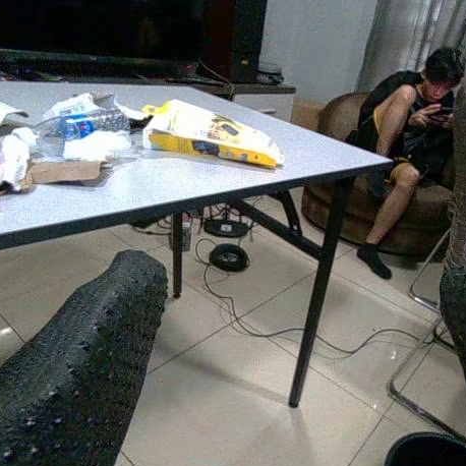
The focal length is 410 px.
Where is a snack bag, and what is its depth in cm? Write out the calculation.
Location: (185, 127)
Edges: (150, 122), (271, 141)
Apparent size = sqrt((271 - 150)^2 + (141 - 122)^2) = 122 px
Actual size: about 19.0 cm
Depth = focal length * actual size / apparent size = 410 * 19.0 / 122 = 63.9 cm
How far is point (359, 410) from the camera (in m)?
1.13
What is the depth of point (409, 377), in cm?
126.5
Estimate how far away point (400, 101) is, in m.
1.76
